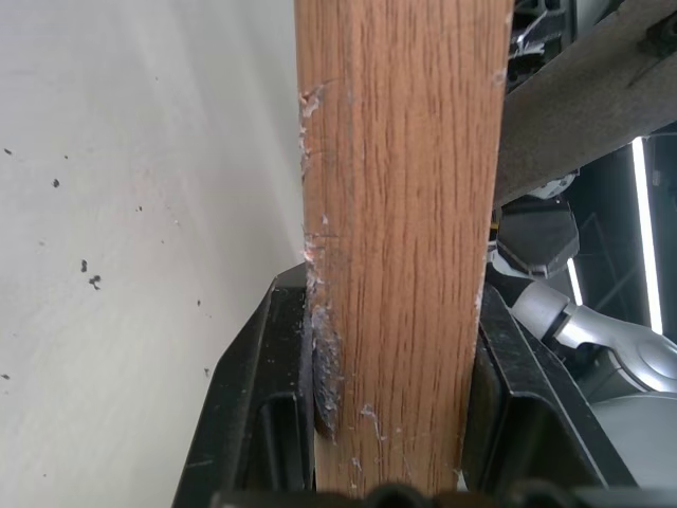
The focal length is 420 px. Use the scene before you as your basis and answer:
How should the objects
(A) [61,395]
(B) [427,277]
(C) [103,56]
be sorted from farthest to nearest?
(C) [103,56] → (A) [61,395] → (B) [427,277]

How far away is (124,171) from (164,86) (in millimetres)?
64

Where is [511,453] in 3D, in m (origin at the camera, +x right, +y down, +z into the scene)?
(0.026, 0.030, 0.062)

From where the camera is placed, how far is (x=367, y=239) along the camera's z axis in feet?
0.201

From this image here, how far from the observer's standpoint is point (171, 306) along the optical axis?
0.199 m

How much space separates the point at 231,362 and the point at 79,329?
0.370 ft

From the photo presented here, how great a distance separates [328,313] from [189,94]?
21.9 cm

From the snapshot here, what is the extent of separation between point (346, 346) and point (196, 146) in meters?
0.205

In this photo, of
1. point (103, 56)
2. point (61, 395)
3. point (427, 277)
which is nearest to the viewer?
point (427, 277)

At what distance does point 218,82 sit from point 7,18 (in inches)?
5.39

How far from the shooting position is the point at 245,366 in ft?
0.210

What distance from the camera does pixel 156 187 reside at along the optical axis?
202 millimetres

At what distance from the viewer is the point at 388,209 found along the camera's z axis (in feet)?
0.198

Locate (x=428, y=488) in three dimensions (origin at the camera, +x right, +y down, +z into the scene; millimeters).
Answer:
(14, 37, 66)

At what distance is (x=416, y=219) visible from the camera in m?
0.061

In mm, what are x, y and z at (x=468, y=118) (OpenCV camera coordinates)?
(19, -20, 59)

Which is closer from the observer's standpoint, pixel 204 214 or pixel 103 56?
pixel 103 56

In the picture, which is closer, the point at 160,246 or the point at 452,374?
the point at 452,374

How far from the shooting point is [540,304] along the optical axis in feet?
1.038

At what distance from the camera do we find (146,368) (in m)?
0.176

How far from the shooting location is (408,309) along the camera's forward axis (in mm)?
64

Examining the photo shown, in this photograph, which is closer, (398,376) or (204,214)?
(398,376)
